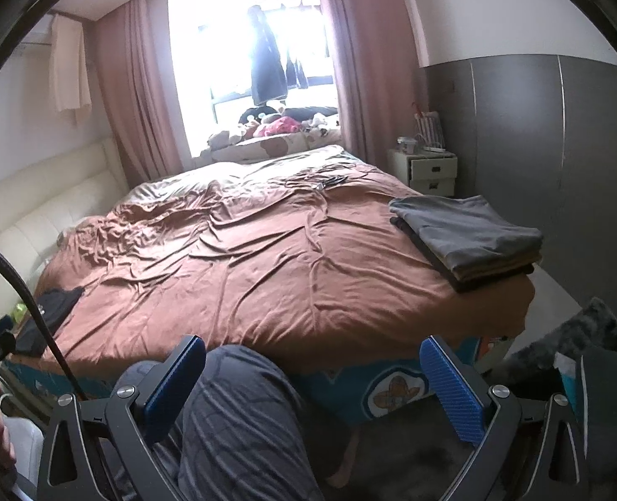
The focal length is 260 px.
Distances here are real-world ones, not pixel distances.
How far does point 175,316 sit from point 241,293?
0.418ft

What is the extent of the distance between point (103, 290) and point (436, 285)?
0.779 meters

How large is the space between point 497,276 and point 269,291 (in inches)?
15.67

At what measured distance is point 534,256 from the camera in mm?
369

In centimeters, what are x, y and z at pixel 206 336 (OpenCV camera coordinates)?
(-15.3, 12.7, 35.8)

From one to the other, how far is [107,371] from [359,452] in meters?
0.528

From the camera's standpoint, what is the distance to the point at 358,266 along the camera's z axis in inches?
17.69

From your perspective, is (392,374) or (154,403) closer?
(154,403)

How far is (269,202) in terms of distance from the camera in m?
0.792

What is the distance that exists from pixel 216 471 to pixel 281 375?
0.461 feet

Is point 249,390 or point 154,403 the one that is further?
point 249,390

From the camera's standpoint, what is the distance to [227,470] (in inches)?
5.99

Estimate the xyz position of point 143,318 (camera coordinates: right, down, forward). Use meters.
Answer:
(-0.318, 0.125, 0.420)

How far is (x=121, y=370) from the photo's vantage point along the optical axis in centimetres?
34.0

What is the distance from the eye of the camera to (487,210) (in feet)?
1.677

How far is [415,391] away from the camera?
38.8 centimetres

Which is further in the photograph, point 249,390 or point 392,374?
point 392,374

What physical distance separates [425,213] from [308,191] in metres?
0.380

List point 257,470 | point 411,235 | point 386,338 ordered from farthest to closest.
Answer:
point 411,235, point 386,338, point 257,470

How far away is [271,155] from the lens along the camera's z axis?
156.1 cm

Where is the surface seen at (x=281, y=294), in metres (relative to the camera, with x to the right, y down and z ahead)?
(-0.043, 0.071, 0.415)

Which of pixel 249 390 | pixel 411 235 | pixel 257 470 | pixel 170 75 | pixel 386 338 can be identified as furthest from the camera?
pixel 170 75

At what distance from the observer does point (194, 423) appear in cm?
18.9
